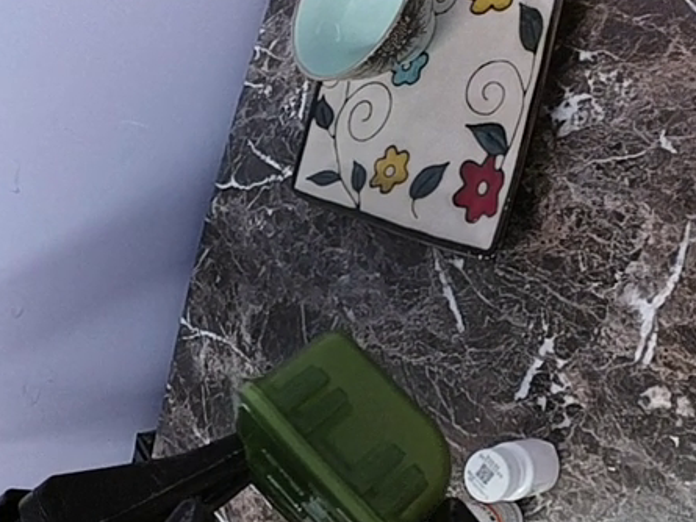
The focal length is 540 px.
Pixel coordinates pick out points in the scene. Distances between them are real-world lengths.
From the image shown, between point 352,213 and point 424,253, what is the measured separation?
0.062m

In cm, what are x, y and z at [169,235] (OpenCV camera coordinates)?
(-21.1, -3.0, 61.0)

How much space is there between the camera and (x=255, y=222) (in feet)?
1.651

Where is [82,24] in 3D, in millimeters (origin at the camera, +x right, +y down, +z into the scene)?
(-283, -255, 489)

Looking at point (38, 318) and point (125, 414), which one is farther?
point (125, 414)

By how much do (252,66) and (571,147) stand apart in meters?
0.399

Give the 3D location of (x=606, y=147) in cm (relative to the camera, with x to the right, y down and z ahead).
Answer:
(13.7, -5.9, 25.7)

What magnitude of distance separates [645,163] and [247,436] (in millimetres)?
235

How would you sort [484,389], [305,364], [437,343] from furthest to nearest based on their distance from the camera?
[437,343] → [484,389] → [305,364]

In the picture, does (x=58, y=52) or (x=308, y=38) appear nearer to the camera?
(x=308, y=38)

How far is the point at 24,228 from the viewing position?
1.654 feet

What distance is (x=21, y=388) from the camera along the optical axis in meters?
0.534

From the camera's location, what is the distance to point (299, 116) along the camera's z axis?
18.71 inches

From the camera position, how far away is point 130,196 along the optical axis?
0.569m

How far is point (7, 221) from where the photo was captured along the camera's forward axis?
49.0 centimetres

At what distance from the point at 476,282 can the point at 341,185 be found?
133 millimetres

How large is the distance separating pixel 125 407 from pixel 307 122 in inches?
17.17

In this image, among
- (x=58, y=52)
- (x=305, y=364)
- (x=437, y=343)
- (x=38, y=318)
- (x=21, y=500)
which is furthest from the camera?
(x=38, y=318)

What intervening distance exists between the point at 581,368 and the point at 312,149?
10.59 inches

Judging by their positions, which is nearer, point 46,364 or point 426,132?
point 426,132

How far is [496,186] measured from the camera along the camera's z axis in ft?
0.951

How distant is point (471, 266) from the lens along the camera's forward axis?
315 millimetres

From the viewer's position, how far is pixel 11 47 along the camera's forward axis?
44.9 centimetres
